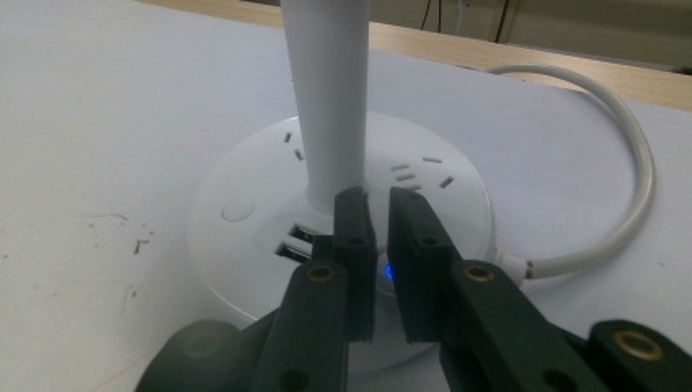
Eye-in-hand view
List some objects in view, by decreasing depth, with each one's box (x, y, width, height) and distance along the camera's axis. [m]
white power cable: [488, 65, 168, 214], 0.195 m
white round power strip: [188, 113, 307, 259], 0.127 m

